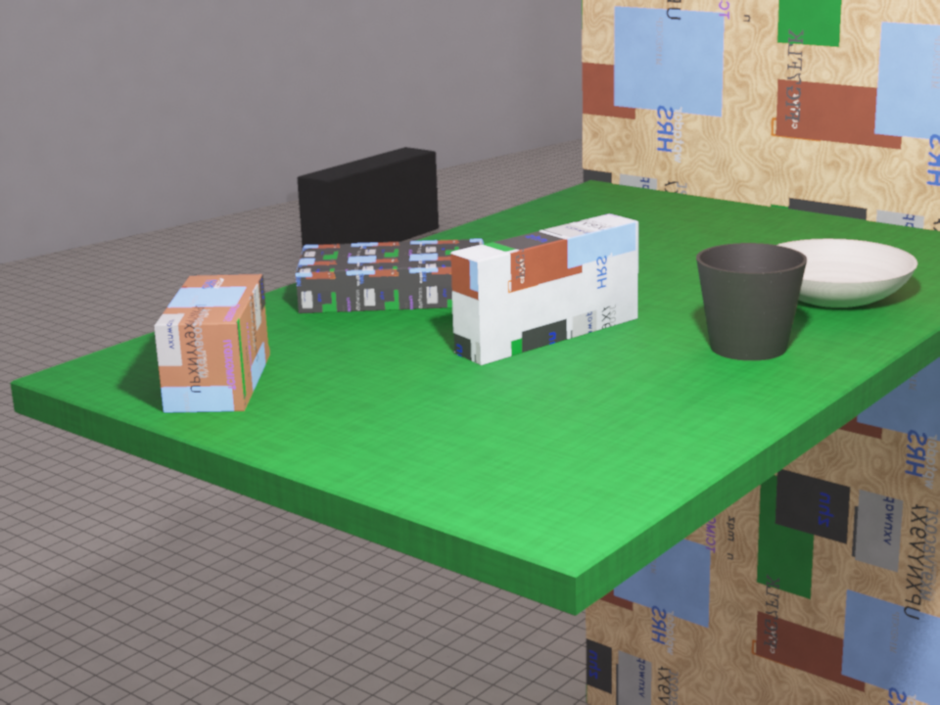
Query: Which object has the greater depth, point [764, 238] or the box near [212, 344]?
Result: Point [764, 238] is more distant.
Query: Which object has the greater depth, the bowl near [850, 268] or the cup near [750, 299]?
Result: The bowl is more distant.
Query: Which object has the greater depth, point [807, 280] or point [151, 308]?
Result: Point [151, 308] is more distant.
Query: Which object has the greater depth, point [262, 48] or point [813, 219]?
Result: Point [262, 48] is more distant.
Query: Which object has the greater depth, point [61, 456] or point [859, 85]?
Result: Point [61, 456] is more distant.
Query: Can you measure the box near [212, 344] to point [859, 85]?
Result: Roughly 81 cm.
